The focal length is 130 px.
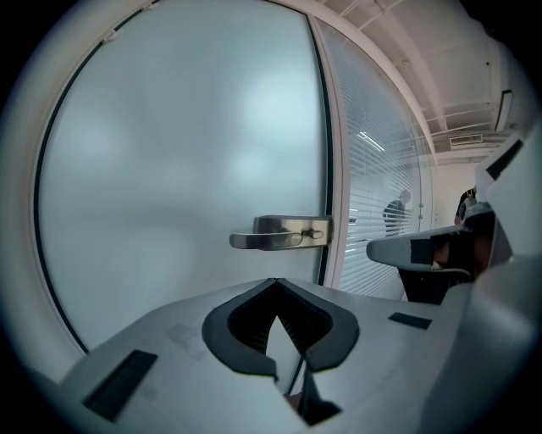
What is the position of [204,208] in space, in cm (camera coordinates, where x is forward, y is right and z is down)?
(21.8, -12.8, -1.2)

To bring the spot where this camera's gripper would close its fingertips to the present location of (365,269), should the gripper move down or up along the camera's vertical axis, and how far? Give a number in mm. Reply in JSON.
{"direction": "down", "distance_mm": 156}

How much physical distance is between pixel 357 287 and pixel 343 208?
34.5 centimetres

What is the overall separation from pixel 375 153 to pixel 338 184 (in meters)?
0.292

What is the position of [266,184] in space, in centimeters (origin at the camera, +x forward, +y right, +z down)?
(26.1, -1.6, -6.5)

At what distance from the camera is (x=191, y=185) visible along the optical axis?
0.206 m

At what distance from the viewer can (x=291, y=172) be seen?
0.281 m

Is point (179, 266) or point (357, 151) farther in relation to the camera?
point (357, 151)

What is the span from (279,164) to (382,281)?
748mm

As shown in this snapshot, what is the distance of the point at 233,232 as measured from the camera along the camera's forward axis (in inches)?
9.51

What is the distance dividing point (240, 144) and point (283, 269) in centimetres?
29.2

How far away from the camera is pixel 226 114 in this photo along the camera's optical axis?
0.215 metres

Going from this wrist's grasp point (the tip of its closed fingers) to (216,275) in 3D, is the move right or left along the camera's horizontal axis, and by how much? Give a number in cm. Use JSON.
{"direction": "left", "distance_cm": 12.3}

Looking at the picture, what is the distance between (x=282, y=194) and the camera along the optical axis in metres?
0.276

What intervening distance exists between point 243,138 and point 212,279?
0.961ft

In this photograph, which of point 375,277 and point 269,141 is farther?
point 375,277

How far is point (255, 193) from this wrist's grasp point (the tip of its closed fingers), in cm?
18.0

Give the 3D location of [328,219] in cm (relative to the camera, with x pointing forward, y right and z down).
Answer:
(29.2, 13.0, 0.8)

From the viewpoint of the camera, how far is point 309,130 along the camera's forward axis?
0.289 metres

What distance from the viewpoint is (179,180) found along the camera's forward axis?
0.196 metres

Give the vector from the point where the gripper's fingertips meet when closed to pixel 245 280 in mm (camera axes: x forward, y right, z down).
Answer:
(144, -70, 86)

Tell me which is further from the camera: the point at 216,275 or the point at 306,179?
the point at 306,179

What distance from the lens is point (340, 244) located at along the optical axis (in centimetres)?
30.8

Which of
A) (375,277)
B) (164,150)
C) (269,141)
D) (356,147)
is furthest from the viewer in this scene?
(375,277)

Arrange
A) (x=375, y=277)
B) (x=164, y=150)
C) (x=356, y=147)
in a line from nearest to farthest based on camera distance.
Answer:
(x=164, y=150)
(x=356, y=147)
(x=375, y=277)

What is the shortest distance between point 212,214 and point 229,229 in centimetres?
4.3

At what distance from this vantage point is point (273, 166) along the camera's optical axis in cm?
26.4
